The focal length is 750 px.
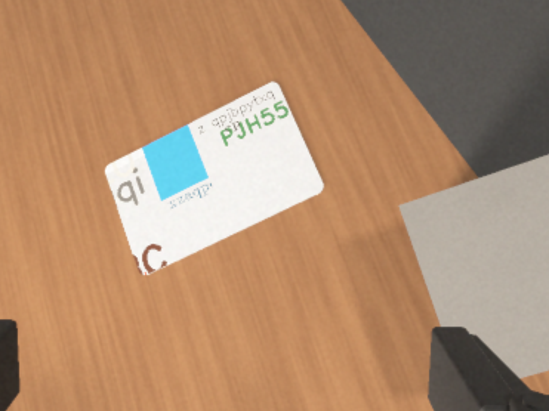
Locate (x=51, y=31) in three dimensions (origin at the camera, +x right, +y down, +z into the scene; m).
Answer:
(-0.108, -0.084, 0.357)

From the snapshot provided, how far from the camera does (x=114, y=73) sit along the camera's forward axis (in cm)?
34.2

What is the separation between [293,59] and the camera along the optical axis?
0.32 meters

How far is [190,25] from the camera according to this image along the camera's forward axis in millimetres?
337

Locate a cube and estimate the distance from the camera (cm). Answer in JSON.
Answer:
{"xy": [537, 263], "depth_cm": 21.9}

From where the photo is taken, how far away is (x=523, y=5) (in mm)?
298

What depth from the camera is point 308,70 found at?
12.45 inches

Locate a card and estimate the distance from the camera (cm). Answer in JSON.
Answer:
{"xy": [212, 179], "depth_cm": 31.5}

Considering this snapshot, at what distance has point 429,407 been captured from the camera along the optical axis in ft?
0.90

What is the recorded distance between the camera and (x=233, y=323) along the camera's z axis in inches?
11.80

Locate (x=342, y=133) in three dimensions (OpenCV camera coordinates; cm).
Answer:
(2.8, -2.9, 30.6)

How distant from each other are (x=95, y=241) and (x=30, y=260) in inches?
1.28

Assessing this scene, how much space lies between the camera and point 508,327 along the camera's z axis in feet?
0.71
